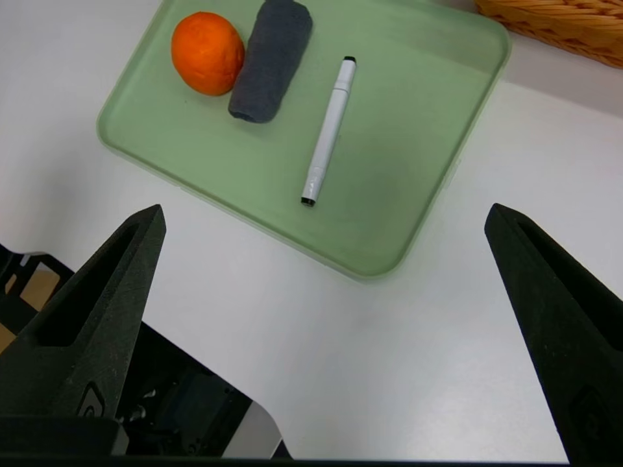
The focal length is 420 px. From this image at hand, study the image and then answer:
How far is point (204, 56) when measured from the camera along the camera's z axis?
0.390 metres

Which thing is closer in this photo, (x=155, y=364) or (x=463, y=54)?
(x=463, y=54)

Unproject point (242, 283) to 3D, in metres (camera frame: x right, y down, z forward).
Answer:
(-0.068, 0.049, 0.409)

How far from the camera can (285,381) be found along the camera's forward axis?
1.249 feet

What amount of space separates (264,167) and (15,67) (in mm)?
399

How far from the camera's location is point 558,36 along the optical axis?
0.371m

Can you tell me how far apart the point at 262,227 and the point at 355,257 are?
92mm

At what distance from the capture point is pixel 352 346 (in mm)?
374

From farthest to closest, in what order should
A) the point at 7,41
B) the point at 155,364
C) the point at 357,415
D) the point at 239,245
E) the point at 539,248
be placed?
the point at 7,41
the point at 155,364
the point at 239,245
the point at 357,415
the point at 539,248

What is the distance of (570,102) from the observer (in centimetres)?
37.6

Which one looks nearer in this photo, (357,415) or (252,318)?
(357,415)

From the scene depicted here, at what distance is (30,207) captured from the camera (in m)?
0.488

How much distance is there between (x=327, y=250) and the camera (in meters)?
0.394

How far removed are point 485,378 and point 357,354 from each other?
10.4 centimetres

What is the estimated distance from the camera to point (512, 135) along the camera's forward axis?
381mm

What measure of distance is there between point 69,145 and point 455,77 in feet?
1.438

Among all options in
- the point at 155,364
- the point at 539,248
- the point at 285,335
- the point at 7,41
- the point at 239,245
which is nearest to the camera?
the point at 539,248

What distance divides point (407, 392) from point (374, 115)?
0.254 meters

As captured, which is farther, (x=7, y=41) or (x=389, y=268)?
(x=7, y=41)

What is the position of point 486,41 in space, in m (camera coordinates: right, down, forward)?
(0.162, -0.178, 0.400)

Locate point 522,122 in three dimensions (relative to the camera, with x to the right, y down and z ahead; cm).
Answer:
(18.5, -9.8, 38.1)

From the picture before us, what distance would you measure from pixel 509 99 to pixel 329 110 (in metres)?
0.161

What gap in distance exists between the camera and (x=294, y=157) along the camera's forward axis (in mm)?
420
